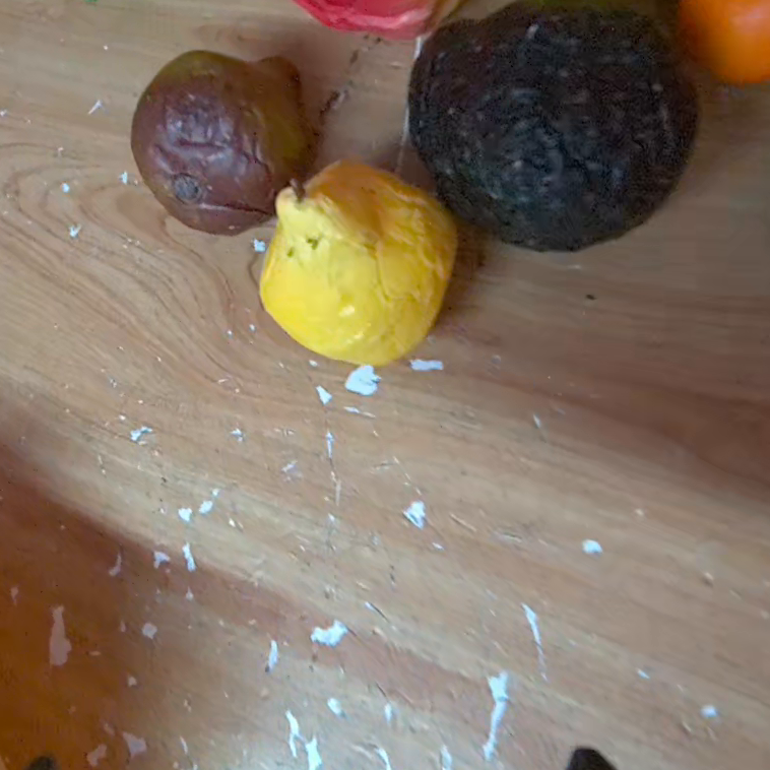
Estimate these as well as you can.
| more distant of the small brown fruit at column 219, row 134 / the dark avocado at column 552, row 101 | the small brown fruit |
| the small brown fruit at column 219, row 134_width | 0.055 m |
| true width of the small yellow fruit at column 362, row 249 | 0.049 m |
| the small yellow fruit at column 362, row 249 z distance from camera | 0.174 m |
